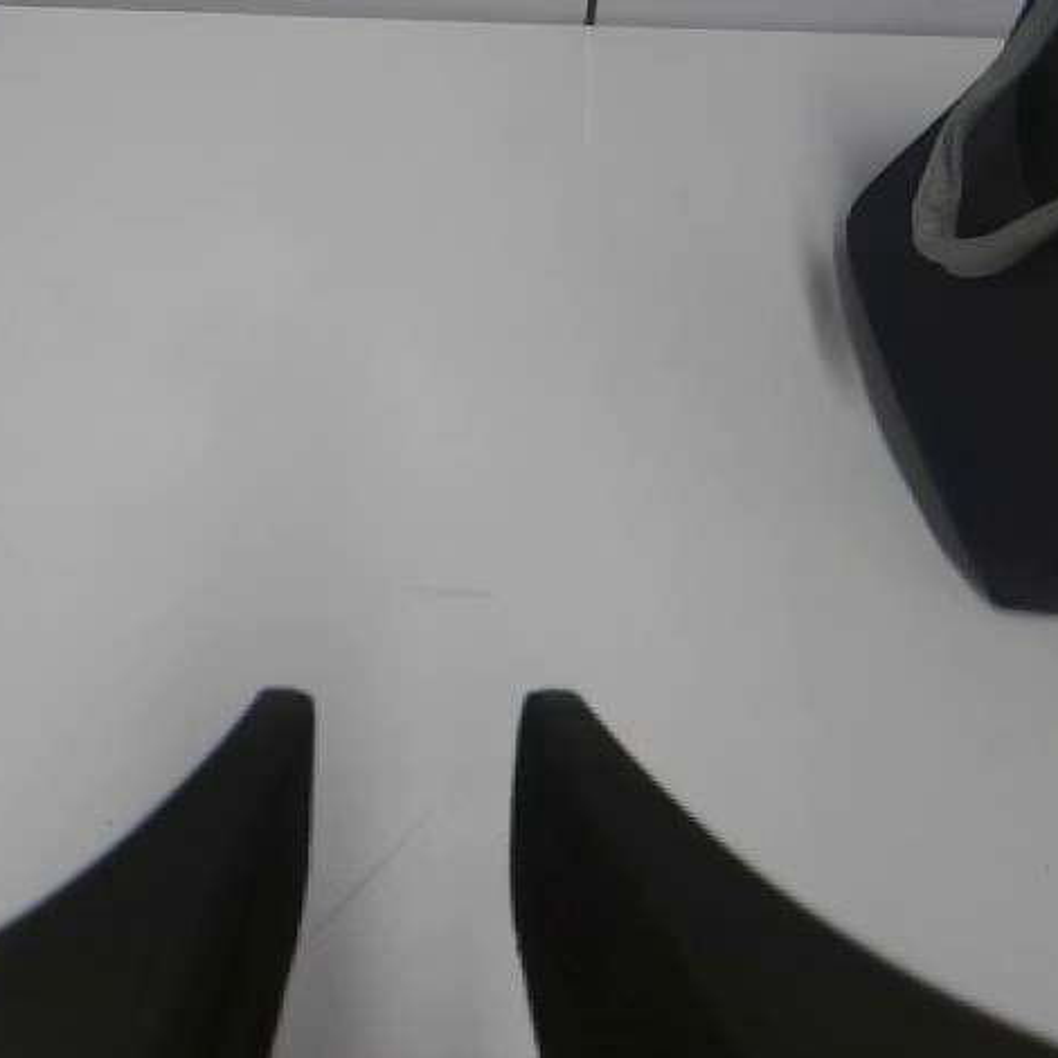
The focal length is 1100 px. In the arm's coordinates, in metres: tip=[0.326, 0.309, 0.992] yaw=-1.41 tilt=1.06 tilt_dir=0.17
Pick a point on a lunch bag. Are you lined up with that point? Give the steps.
Lunch bag: pixel (1011, 381)
Going straight down, the gripper lands: below the picture
Gap right in the picture: about 0.220 m
Gap up in the picture: about 0.249 m
Picture right, in the arm's axes = (cos(yaw), sin(yaw)) = (cos(-1.41), sin(-1.41)) = (0.160, -0.987)
Picture up, in the arm's axes = (-sin(yaw), cos(yaw)) = (0.987, 0.160)
Move = gap right * picture right + gap up * picture up = 0.220 * (0.160, -0.987) + 0.249 * (0.987, 0.160) = (0.281, -0.177) m
Goal = tip + move = (0.326, 0.309) + (0.281, -0.177) = (0.607, 0.132) m
Distance to move = sqrt(0.281^2 + (-0.177)^2) = 0.332 m
Lined up (within 0.02 m)? 0.332 >= 0.02, so no
